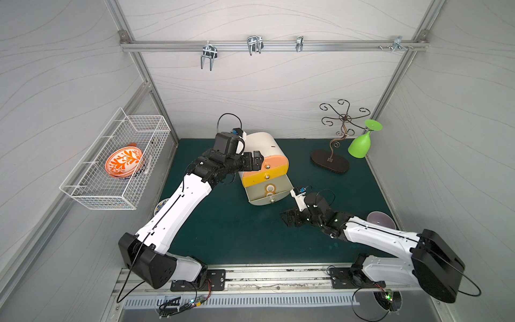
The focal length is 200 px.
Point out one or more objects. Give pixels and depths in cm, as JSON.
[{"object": "yellow middle drawer", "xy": [249, 180], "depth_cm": 89.6}, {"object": "green plastic goblet", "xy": [359, 148], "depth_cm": 88.8}, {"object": "brown metal cup stand", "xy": [331, 161], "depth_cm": 111.4}]
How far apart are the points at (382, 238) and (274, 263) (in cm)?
45.3
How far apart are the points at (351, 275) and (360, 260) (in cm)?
6.0
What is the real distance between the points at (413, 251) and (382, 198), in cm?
61.1
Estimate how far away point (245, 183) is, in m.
0.899
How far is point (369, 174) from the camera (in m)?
1.093
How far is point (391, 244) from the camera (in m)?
0.484
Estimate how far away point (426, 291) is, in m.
0.454
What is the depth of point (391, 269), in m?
0.547
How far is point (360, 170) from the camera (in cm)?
109.3
